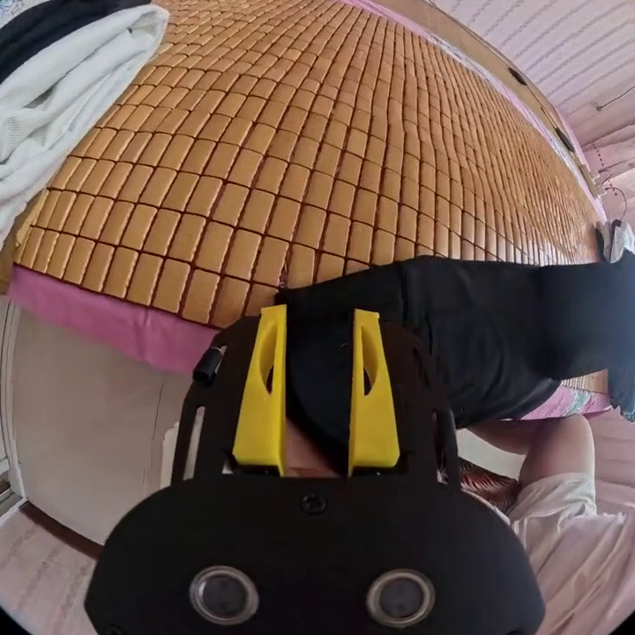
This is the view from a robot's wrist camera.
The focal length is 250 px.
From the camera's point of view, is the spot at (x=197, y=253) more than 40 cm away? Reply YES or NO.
NO

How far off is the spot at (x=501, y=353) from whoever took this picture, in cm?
approx. 25.3 cm

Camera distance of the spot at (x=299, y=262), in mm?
approx. 209 mm

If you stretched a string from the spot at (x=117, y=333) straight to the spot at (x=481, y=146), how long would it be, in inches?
approx. 24.6 in

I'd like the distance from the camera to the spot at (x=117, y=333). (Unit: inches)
approx. 7.1 in

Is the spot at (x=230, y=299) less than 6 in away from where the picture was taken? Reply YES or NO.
NO

